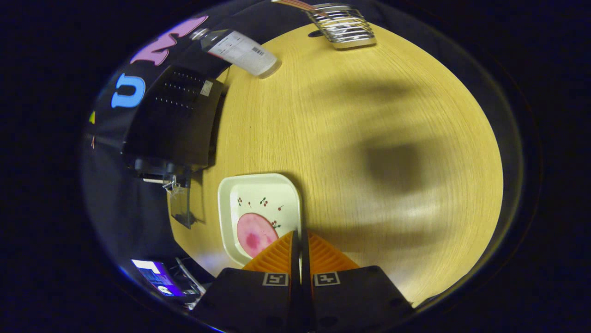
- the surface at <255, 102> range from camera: 21 cm
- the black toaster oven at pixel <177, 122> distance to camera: 19 cm
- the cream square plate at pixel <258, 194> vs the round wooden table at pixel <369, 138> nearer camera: the round wooden table
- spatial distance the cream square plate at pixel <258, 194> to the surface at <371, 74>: 22 cm
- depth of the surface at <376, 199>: 12 cm
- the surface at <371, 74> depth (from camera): 12 cm
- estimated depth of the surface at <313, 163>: 15 cm
